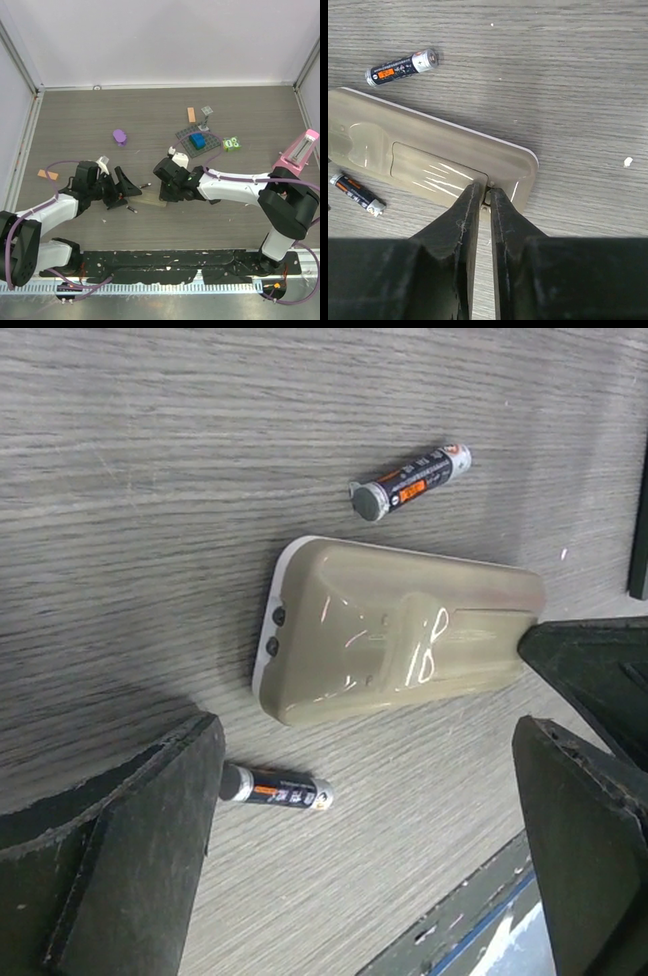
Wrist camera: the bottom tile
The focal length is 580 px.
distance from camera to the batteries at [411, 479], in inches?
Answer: Maybe 6.3 inches.
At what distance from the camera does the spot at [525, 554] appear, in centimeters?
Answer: It's about 24.0 centimeters away.
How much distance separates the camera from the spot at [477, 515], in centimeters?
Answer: The spot at [477, 515] sits about 20.4 centimeters away.
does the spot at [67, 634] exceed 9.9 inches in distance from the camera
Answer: No.
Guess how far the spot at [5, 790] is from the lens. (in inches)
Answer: The depth is 4.9 inches.
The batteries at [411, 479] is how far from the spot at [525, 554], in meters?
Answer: Somewhere around 0.100 meters.
